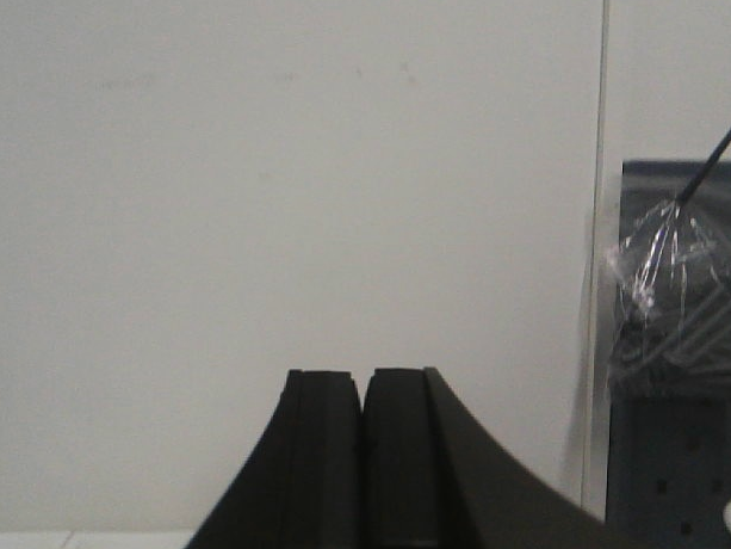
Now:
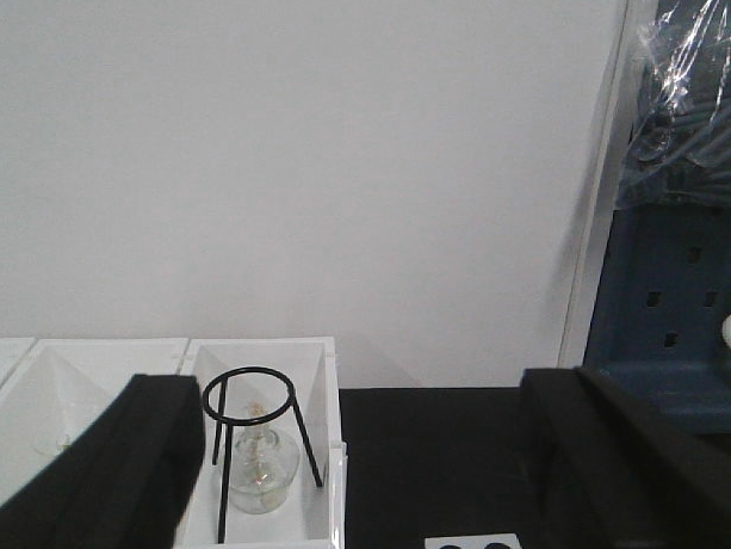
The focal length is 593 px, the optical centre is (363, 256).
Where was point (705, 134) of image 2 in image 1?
[676, 336]
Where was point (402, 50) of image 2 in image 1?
[412, 271]
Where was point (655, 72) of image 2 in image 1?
[623, 286]
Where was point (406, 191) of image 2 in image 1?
hidden
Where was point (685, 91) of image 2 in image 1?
[651, 301]
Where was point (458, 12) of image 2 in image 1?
[456, 241]
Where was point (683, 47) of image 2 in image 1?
[644, 266]
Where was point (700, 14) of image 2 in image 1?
[654, 241]
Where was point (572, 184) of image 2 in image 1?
[570, 379]
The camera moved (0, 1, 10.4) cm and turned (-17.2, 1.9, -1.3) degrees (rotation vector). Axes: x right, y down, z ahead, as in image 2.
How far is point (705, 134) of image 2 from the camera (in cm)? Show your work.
In image 1: (676, 336)
Lens distortion: small
Corrected for the turn = (676, 336) rotated by (17.2, -1.9, 1.3) degrees = (652, 164)
Disparity in x = 652 − 705 = -53 px
Pixels from centre = 652 − 363 = 289 px
Depth = (focal length × move right − pixels from centre × move ahead) / disparity = (593 × 0 − 289 × 10.4) / (-53) = (0 − 3005.6) / (-53) = -3005.6 / (-53) = 56.7 cm
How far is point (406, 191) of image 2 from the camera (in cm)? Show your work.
In image 1: hidden, so can't triangulate
Depth by eye ≈ 65.7 cm
